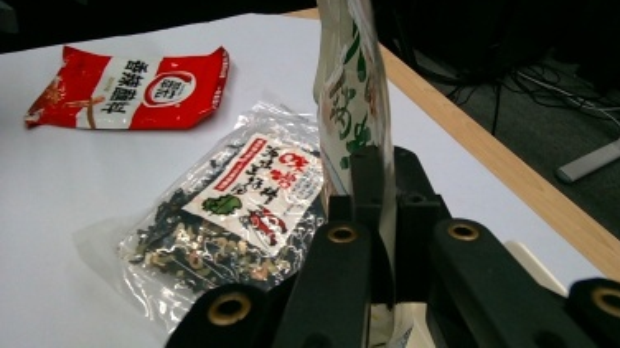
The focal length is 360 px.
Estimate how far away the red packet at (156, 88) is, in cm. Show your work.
Physical size: about 20.6 cm
Opposite edges: (47, 87), (223, 89)
Size in pixels = sqrt((223 - 47)^2 + (89 - 87)^2) = 176 px
Depth = focal length * physical size / size in pixels = 360 * 20.6 / 176 = 42.1 cm
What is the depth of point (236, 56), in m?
0.546
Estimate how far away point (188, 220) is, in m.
0.314
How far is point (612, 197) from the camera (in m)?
1.350
